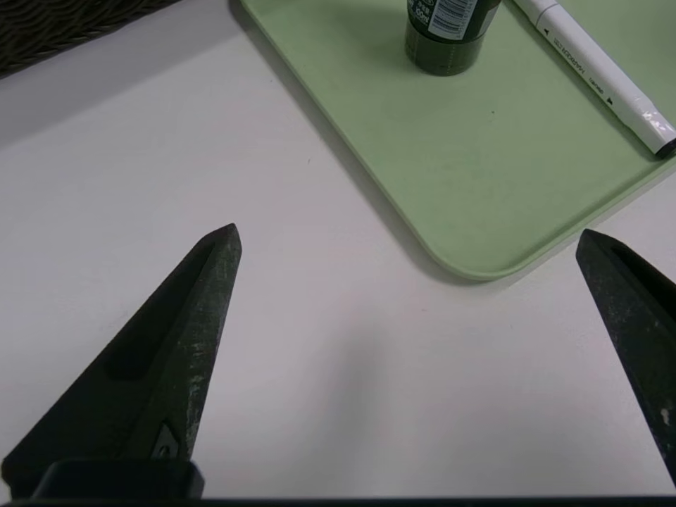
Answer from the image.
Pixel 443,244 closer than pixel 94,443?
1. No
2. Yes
1
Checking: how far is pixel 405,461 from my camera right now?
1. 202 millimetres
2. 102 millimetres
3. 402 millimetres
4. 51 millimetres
1
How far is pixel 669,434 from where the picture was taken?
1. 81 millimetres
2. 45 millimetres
1
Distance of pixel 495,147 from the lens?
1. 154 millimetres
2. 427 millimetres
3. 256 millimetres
3
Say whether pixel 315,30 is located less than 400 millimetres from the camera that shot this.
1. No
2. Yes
2
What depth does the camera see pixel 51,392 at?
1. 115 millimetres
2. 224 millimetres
2
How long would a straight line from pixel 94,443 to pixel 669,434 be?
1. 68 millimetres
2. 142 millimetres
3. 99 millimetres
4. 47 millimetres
3
